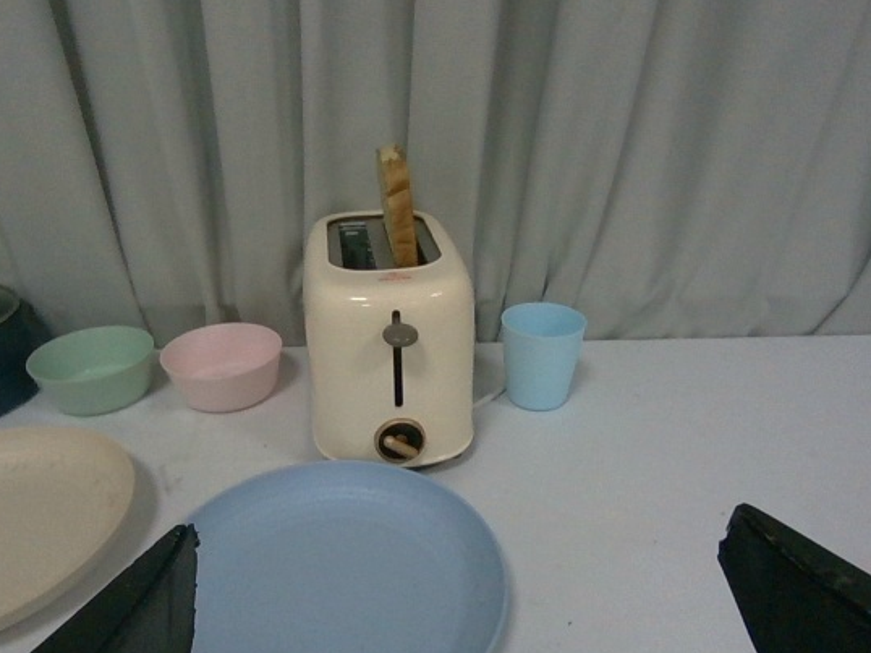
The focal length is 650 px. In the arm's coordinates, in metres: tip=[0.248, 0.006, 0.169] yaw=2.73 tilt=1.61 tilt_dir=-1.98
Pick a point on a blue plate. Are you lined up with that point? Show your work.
Blue plate: at (334, 595)
Spot straight below the gripper: below the image
Error right in the image ≈ -0.047 m
Error up in the image ≈ 0.226 m
Image right, in the arm's axes = (cos(yaw), sin(yaw)) = (cos(2.73), sin(2.73)) = (-0.916, 0.400)
Image up, in the arm's axes = (-sin(yaw), cos(yaw)) = (-0.400, -0.916)
Move = error right * image right + error up * image up = -0.047 * (-0.916, 0.400) + 0.226 * (-0.400, -0.916) = (-0.047, -0.226) m
Goal = tip + move = (0.248, 0.006) + (-0.047, -0.226) = (0.201, -0.220) m
Length of the move = sqrt((-0.047)^2 + (-0.226)^2) = 0.231 m
Lined up (within 0.02 m)? 0.231 >= 0.02, so no
